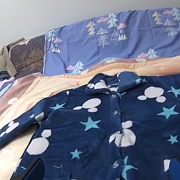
Looking at this photo, what's the depth of point (86, 119)? A rough figure will do.
=> Approx. 382 mm.
How far from the camera would you say point (135, 40) is? A rough figure will do.
=> Approx. 1158 mm.
Out of point (104, 31) and point (50, 145), which one is the farther away?
=> Point (104, 31).
Can you see whether point (90, 64) or point (19, 92) is farther from the camera?
=> Point (90, 64).
Please report the distance between the lens and point (164, 112). A rough figure will do.
=> Approx. 327 mm.
Measure how far point (104, 31) and point (164, 112) are from each other. A rough figure will do.
=> Approx. 1068 mm.
